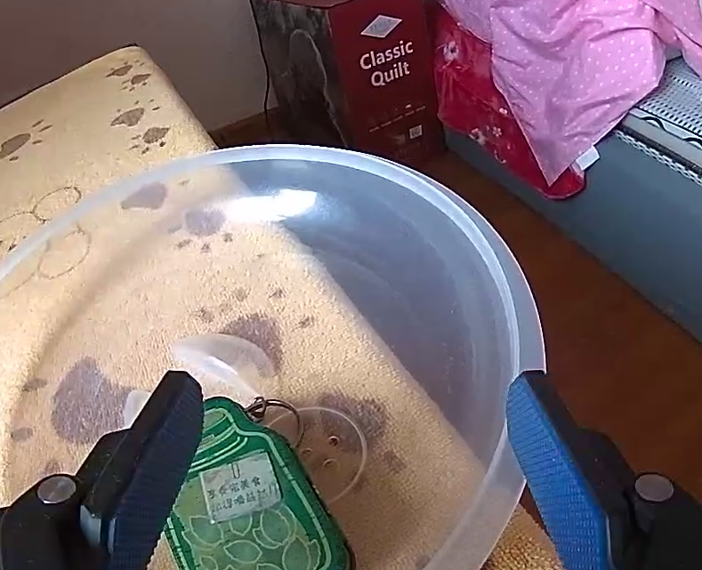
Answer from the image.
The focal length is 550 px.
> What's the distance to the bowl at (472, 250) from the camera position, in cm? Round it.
approx. 18 cm
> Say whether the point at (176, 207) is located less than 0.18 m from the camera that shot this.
no
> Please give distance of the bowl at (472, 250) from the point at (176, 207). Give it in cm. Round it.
approx. 16 cm
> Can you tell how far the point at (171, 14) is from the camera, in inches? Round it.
approx. 58 in
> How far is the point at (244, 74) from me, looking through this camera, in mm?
approx. 1674 mm
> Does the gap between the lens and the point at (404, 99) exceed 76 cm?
yes
